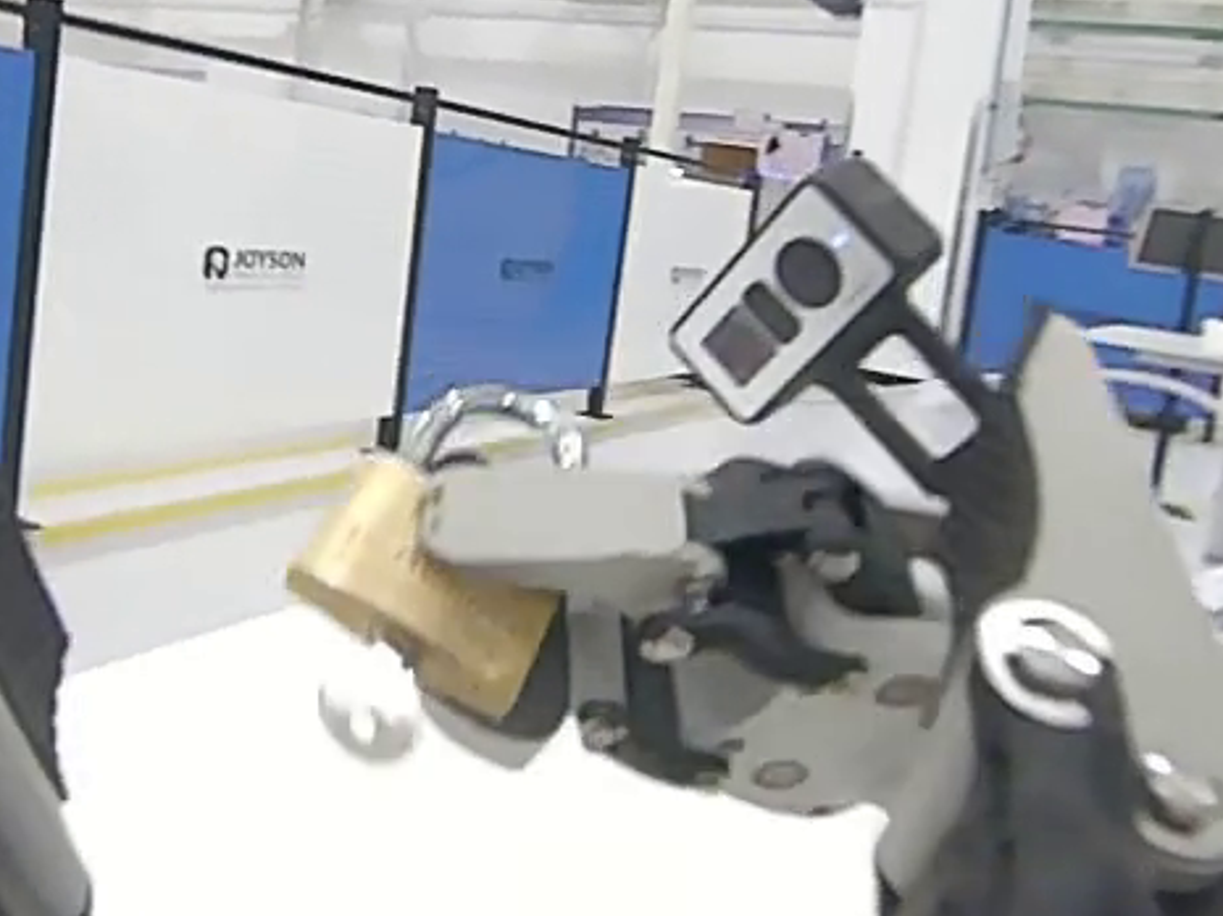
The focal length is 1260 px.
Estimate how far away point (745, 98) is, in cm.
620.4
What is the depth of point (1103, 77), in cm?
614.2
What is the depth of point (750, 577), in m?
0.229
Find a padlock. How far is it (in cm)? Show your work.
Location: (466, 638)
Edge pixels: (334, 514), (535, 662)
Span in the image = sqrt((535 - 334)^2 + (662 - 514)^2) = 250 px
Actual span: about 4.4 cm
Distance = focal length * actual span / span in the image = 1260 * 4.4 / 250 = 22.2 cm
